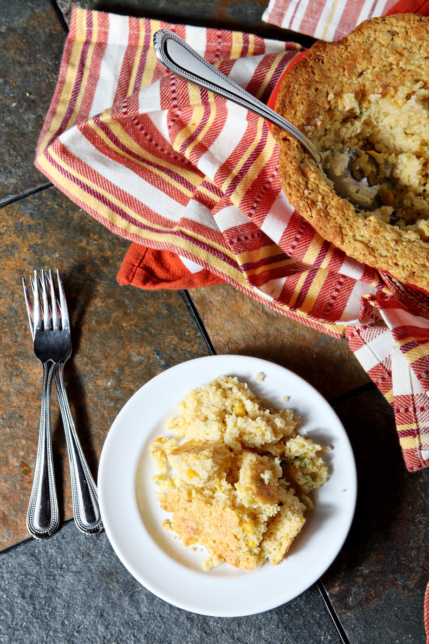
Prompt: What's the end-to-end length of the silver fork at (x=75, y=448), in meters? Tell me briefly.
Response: Roughly 0.199 m at its longest.

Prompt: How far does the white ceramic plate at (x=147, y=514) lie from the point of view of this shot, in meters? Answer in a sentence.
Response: That's 0.576 m.

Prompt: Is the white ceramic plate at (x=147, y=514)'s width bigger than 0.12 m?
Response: yes

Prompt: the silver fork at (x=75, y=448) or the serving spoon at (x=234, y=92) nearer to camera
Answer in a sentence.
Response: The serving spoon is the nearer one.

